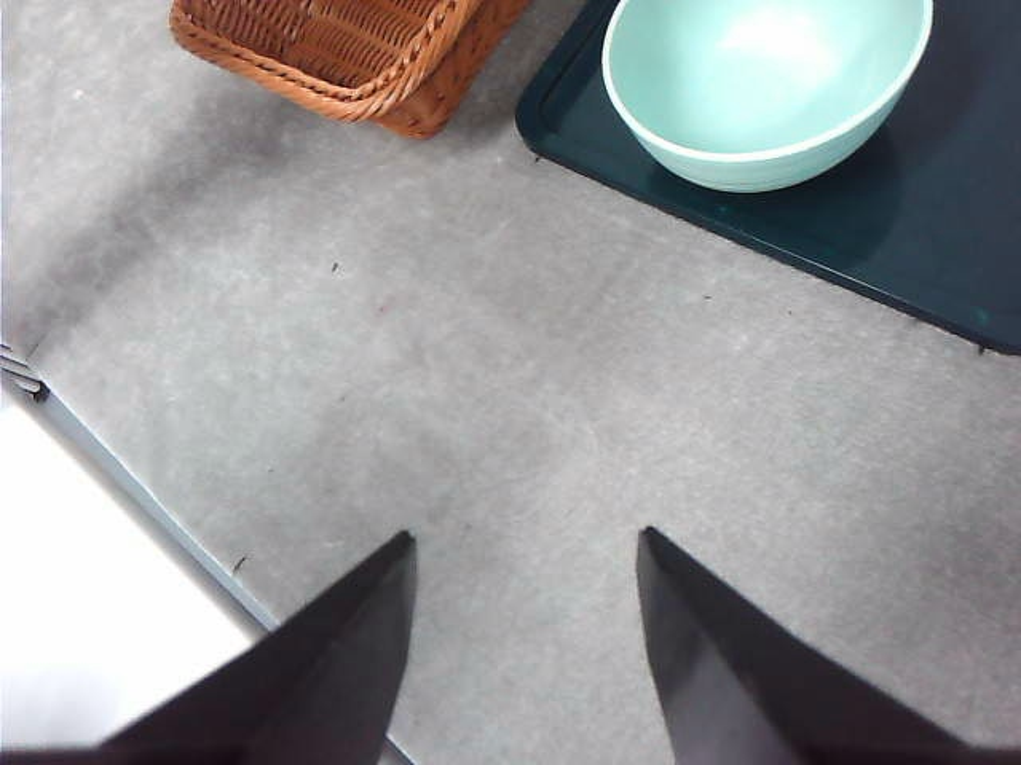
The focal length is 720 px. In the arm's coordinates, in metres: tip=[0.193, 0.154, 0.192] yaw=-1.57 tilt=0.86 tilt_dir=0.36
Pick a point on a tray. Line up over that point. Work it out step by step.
Tray: pixel (942, 239)
Spot straight below the gripper: (692, 637)
Gap right in the picture ~ 0.109 m
Gap up in the picture ~ 0.144 m
Picture right, in the arm's axes = (cos(yaw), sin(yaw)) = (cos(-1.57), sin(-1.57)) = (0.001, -1.000)
Picture up, in the arm's axes = (-sin(yaw), cos(yaw)) = (1.000, 0.001)
Move = gap right * picture right + gap up * picture up = 0.109 * (0.001, -1.000) + 0.144 * (1.000, 0.001) = (0.144, -0.109) m
Target = tip + move = (0.193, 0.154) + (0.144, -0.109) = (0.337, 0.045) m
Length of the move = sqrt(0.144**2 + (-0.109)**2) = 0.181 m
Lined up to begin with (within 0.02 m)? 0.181 >= 0.02, so no
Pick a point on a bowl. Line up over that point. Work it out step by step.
Bowl: pixel (768, 88)
Spot straight below the gripper: (692, 637)
Gap right in the picture ~ 0.056 m
Gap up in the picture ~ 0.233 m
Picture right, in the arm's axes = (cos(yaw), sin(yaw)) = (cos(-1.57), sin(-1.57)) = (0.001, -1.000)
Picture up, in the arm's axes = (-sin(yaw), cos(yaw)) = (1.000, 0.001)
Move = gap right * picture right + gap up * picture up = 0.056 * (0.001, -1.000) + 0.233 * (1.000, 0.001) = (0.233, -0.056) m
Target = tip + move = (0.193, 0.154) + (0.233, -0.056) = (0.426, 0.098) m
Length of the move = sqrt(0.233**2 + (-0.056)**2) = 0.240 m
Lined up to begin with (within 0.02 m)? 0.240 >= 0.02, so no
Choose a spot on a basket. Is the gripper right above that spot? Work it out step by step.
Basket: pixel (343, 48)
Spot straight below the gripper: (692, 637)
Gap right in the picture ~ -0.170 m
Gap up in the picture ~ 0.328 m
Picture right, in the arm's axes = (cos(yaw), sin(yaw)) = (cos(-1.57), sin(-1.57)) = (0.001, -1.000)
Picture up, in the arm's axes = (-sin(yaw), cos(yaw)) = (1.000, 0.001)
Move = gap right * picture right + gap up * picture up = -0.170 * (0.001, -1.000) + 0.328 * (1.000, 0.001) = (0.328, 0.170) m
Target = tip + move = (0.193, 0.154) + (0.328, 0.170) = (0.521, 0.324) m
Length of the move = sqrt(0.328**2 + 0.170**2) = 0.369 m
Lined up (within 0.02 m)? 0.369 >= 0.02, so no
